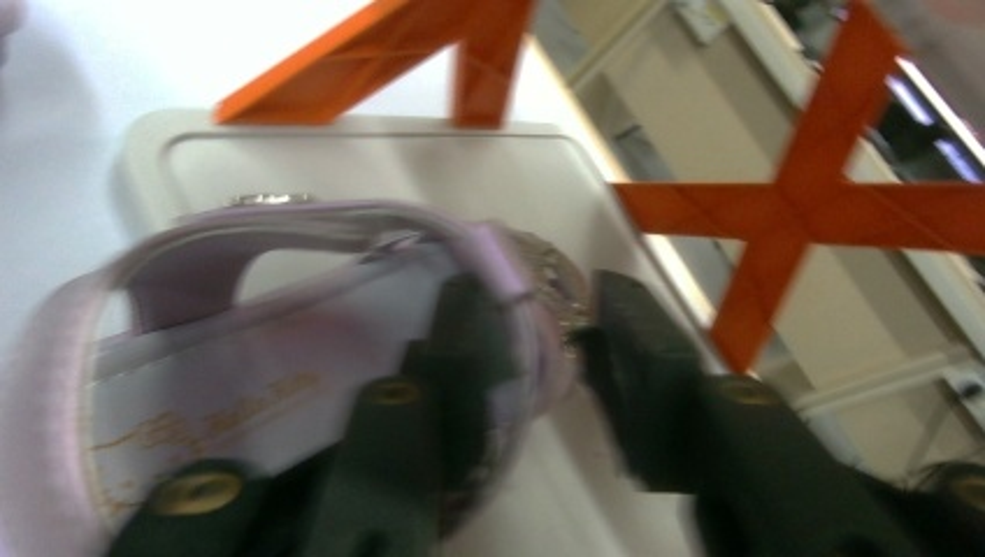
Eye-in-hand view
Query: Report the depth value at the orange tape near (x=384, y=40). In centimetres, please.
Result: 16.2
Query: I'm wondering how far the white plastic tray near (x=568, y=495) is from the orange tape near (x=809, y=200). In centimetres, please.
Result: 19.1
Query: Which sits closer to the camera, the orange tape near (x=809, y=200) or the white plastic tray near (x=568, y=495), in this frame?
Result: white plastic tray
